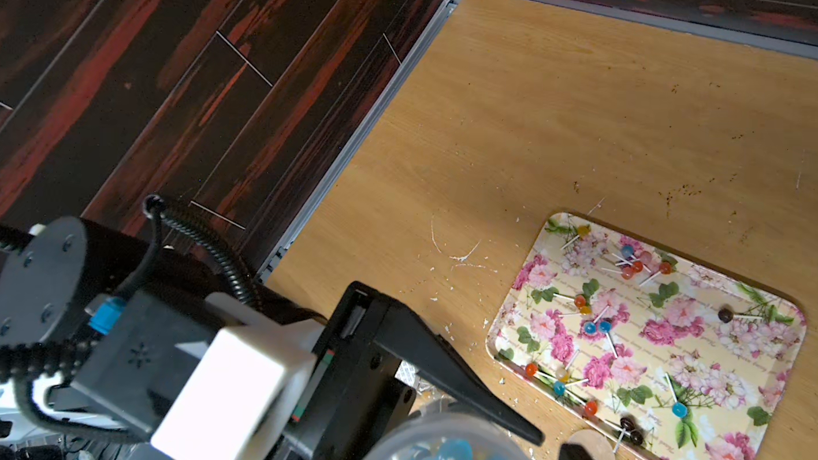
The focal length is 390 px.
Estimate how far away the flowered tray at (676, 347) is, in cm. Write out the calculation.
Physical span ≈ 21.5 cm
Edge pixels: (605, 435), (680, 257)
Span in the image = √((680 − 605)² + (435 − 257)²) = 193 px
Distance from the camera = focal length × physical span / span in the image = 390 × 21.5 / 193 = 43.4 cm
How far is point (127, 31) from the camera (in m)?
0.495
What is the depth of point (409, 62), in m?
0.810
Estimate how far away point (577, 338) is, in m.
0.486
